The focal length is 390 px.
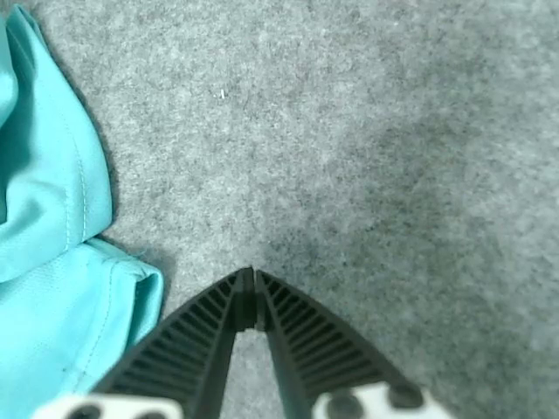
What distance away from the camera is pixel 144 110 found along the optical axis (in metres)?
0.164

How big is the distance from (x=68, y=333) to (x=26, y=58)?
114 millimetres

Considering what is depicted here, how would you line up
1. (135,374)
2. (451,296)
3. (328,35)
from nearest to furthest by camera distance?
1. (135,374)
2. (451,296)
3. (328,35)

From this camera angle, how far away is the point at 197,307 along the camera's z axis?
105 mm

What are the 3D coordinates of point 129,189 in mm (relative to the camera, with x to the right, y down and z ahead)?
(-60, -8, 160)

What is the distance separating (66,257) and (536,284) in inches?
6.58

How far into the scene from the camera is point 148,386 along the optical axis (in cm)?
7.9

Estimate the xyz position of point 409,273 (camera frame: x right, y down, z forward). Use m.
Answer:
(0.046, 0.022, 0.139)

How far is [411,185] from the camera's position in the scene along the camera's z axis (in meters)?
0.143

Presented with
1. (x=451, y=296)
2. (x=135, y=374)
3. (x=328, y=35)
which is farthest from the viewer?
(x=328, y=35)

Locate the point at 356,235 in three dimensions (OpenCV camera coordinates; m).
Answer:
(0.028, 0.009, 0.144)

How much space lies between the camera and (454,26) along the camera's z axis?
150 mm

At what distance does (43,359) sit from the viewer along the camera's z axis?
144mm

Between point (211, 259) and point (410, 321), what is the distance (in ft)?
0.246

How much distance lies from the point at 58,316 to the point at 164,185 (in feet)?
0.203

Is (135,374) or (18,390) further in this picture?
(18,390)

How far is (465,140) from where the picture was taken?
143mm

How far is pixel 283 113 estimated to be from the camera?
0.509 feet

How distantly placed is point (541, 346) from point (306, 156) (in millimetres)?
102

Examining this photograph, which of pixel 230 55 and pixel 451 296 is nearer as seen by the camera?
pixel 451 296

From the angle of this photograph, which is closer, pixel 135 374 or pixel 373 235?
pixel 135 374

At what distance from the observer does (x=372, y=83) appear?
0.152m

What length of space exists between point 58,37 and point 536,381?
0.230 m
